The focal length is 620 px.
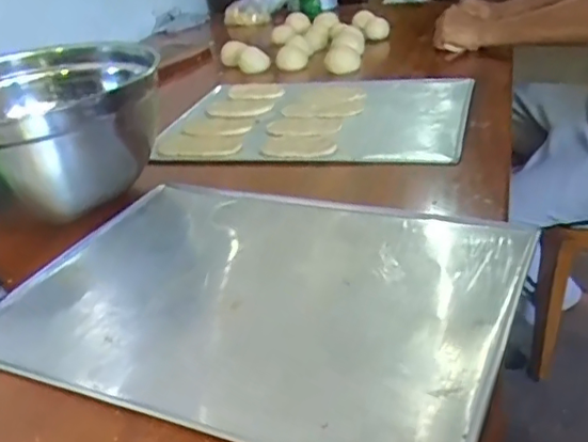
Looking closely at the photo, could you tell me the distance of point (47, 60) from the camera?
76.7 centimetres

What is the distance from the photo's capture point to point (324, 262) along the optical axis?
0.606m

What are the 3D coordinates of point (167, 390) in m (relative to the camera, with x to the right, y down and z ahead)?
(-0.095, 0.126, 0.468)

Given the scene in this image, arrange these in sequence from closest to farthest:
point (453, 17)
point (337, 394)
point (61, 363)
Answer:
1. point (337, 394)
2. point (61, 363)
3. point (453, 17)

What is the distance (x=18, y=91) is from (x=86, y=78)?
3.43 inches

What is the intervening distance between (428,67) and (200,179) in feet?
2.359

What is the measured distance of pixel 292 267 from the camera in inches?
23.78

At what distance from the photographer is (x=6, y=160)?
0.660m

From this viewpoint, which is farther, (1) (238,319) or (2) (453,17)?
(2) (453,17)

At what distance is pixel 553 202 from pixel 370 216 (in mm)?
642

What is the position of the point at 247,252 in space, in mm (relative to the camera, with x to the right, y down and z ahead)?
(-47, 32, 629)

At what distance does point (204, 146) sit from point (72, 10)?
3.354 feet

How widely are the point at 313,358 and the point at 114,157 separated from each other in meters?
0.381

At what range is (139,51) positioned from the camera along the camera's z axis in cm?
77.0

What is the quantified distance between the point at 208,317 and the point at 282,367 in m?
0.095

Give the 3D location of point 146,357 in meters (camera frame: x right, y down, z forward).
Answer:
(-0.119, 0.110, 0.509)

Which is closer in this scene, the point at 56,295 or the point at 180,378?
the point at 180,378

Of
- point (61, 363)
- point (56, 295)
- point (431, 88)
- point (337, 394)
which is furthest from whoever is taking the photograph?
point (431, 88)

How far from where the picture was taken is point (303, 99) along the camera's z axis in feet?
3.333

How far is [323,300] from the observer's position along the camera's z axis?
548mm

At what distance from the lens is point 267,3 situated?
161.2 cm

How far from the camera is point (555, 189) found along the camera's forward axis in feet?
3.745

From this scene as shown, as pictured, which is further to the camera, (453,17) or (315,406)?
(453,17)
